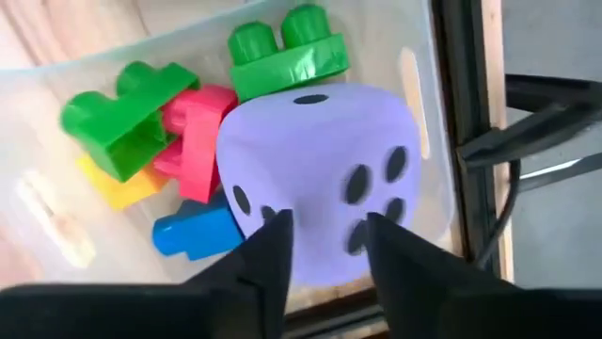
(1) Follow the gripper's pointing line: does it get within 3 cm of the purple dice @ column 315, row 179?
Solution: Yep
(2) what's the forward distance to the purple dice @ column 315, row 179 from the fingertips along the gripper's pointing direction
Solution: 8 mm
